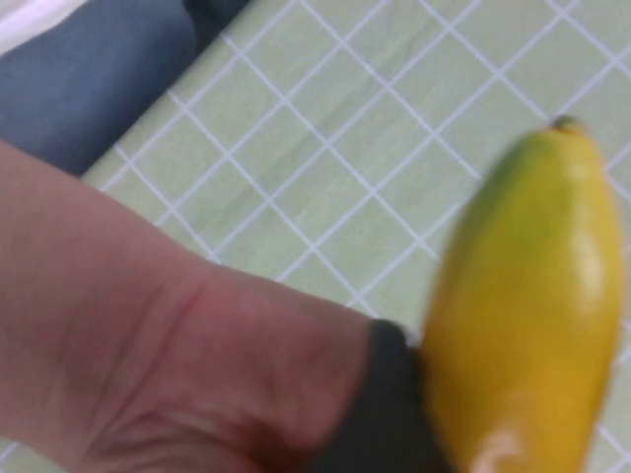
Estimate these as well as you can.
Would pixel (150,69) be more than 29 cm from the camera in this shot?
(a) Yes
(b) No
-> a
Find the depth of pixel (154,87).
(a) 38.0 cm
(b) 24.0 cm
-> a
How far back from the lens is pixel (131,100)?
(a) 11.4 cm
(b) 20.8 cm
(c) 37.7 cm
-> c
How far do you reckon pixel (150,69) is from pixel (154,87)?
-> 1.1 cm
